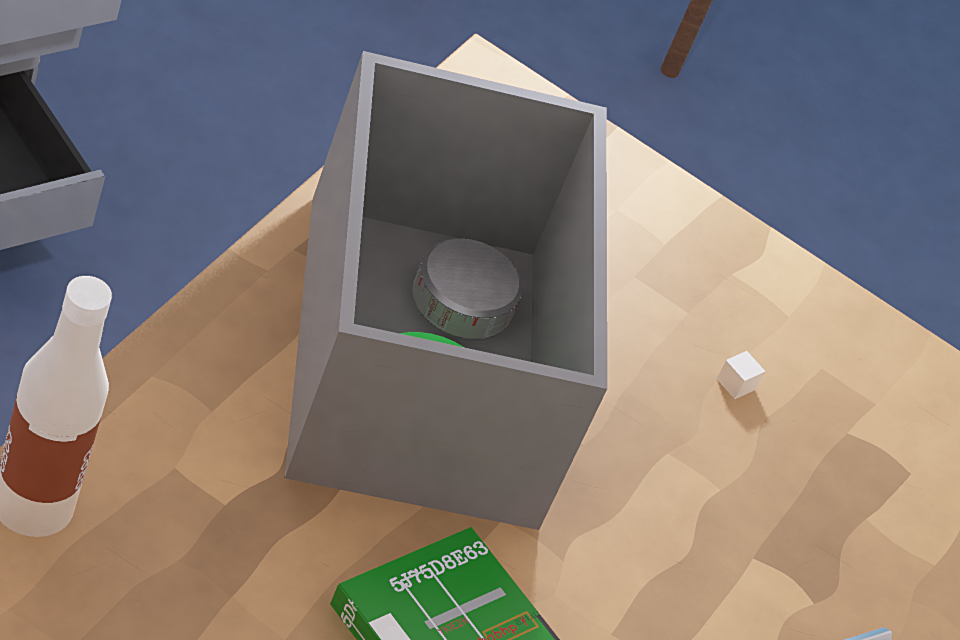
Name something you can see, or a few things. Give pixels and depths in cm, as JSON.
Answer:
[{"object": "bottle", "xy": [56, 417], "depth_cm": 191.0}]

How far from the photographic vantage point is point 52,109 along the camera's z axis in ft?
11.736

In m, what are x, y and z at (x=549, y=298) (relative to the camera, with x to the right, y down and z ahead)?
(0.055, -0.017, 2.236)

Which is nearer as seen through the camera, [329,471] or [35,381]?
[35,381]

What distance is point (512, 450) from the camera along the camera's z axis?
81.73 inches

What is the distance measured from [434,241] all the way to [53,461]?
0.480 meters

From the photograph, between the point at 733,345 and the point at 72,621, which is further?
the point at 733,345

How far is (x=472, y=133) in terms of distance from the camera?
2.239 meters

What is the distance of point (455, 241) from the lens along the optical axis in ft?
7.452

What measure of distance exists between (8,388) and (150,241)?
0.313m

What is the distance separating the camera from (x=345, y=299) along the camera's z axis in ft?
6.593

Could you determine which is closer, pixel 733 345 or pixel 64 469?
pixel 64 469

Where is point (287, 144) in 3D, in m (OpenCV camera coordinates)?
(-0.251, -0.229, 3.655)

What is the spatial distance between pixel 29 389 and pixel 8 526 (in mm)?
141

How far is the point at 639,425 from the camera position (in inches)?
88.42

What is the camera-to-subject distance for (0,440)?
320.1 cm

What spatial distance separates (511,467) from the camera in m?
2.090

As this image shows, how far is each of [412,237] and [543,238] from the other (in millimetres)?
108
